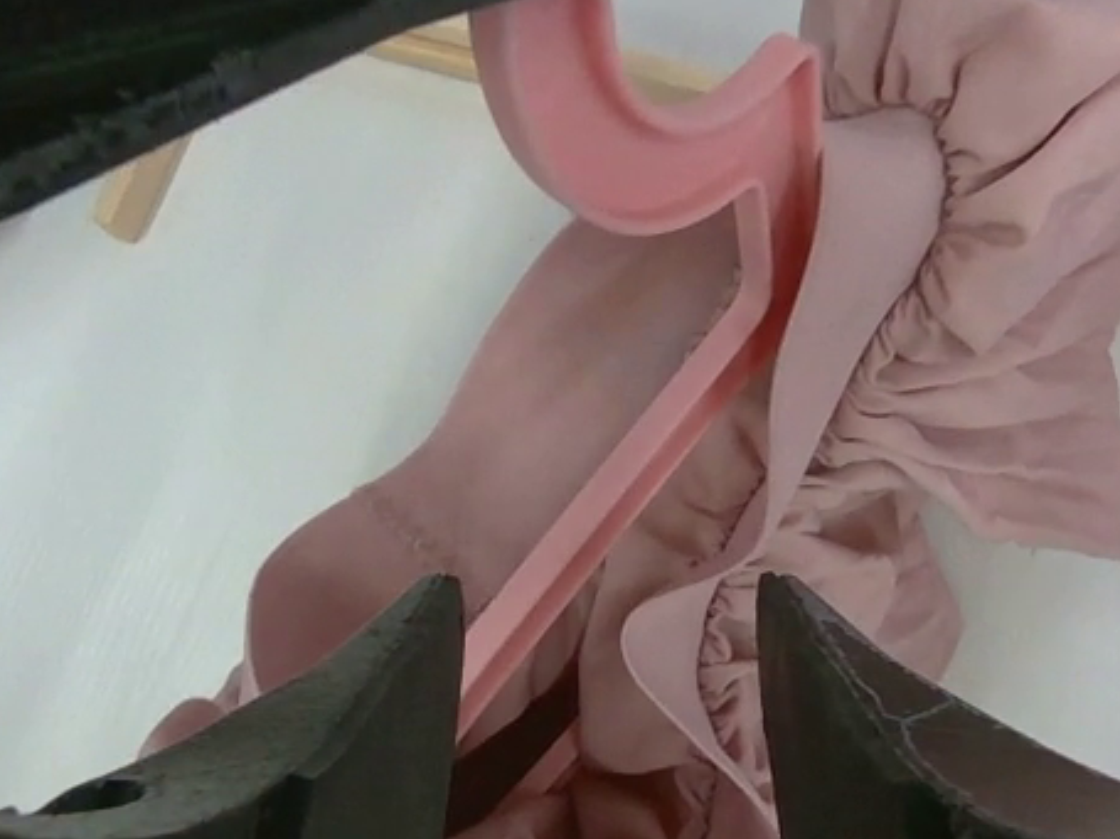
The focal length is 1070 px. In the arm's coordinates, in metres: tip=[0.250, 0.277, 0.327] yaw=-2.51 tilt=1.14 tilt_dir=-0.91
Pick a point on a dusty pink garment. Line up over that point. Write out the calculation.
Dusty pink garment: at (1025, 8)
Where the gripper would land: (667, 697)
Gap right in the picture ≈ 0.073 m
Gap up in the picture ≈ 0.106 m
Picture right, in the arm's axes = (cos(yaw), sin(yaw)) = (cos(-2.51), sin(-2.51)) = (-0.807, -0.590)
Picture up, in the arm's axes = (-sin(yaw), cos(yaw)) = (0.590, -0.807)
Move = gap right × picture right + gap up × picture up = 0.073 × (-0.807, -0.590) + 0.106 × (0.590, -0.807) = (0.004, -0.129) m
Goal = tip + move = (0.250, 0.277) + (0.004, -0.129) = (0.254, 0.148) m
Distance to move = √(0.004² + (-0.129)²) = 0.129 m
Lined up already (within 0.02 m)? 0.129 ≥ 0.02, so no
